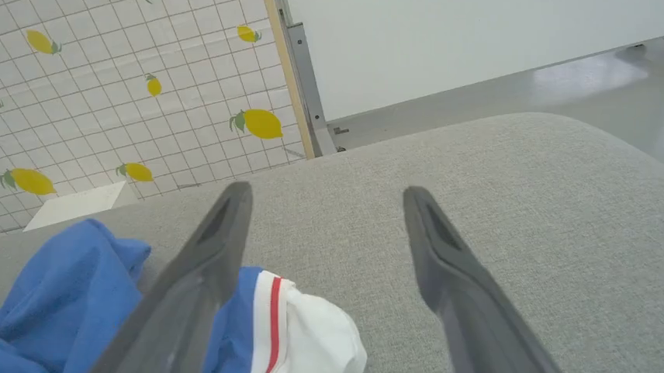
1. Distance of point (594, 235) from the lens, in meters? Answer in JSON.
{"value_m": 0.284}
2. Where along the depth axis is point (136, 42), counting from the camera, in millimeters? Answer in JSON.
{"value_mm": 765}
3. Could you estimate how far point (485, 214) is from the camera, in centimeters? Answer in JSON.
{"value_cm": 31.3}
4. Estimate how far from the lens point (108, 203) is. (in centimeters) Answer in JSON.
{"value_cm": 87.2}
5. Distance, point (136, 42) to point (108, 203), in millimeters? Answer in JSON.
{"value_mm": 377}
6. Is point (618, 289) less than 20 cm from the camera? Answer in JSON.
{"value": false}
